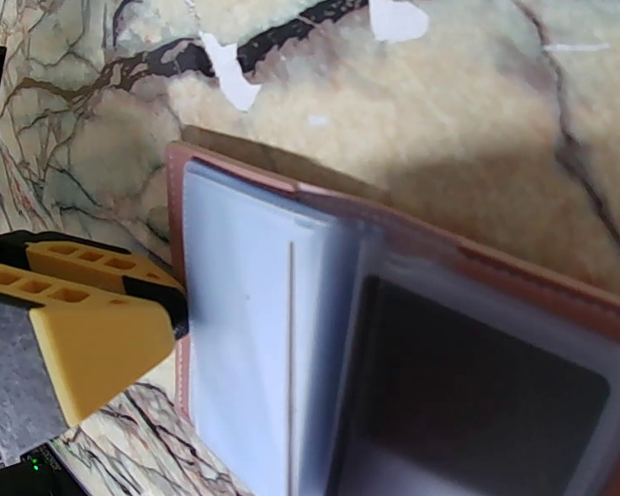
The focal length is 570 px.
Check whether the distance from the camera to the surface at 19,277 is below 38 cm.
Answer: yes
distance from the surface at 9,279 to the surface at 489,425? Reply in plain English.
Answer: The surface at 489,425 lies at a distance from the surface at 9,279 of about 14.0 cm.
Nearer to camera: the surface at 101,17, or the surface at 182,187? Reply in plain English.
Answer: Comparing how far the surface at 101,17 and the surface at 182,187 are from the camera, the nearer is the surface at 182,187.
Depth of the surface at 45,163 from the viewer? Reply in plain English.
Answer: The scene depth at the surface at 45,163 is 27.1 cm.
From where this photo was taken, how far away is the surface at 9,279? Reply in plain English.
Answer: The image puts the surface at 9,279 at a depth of 15.5 cm.
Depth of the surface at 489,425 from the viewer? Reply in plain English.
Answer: The estimated depth of the surface at 489,425 from the camera is 9.8 cm.
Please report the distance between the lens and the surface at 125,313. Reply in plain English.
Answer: The surface at 125,313 has a depth from the camera of 14.9 cm.
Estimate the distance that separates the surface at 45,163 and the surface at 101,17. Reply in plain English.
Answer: The distance separating the surface at 45,163 and the surface at 101,17 is roughly 10.2 cm.
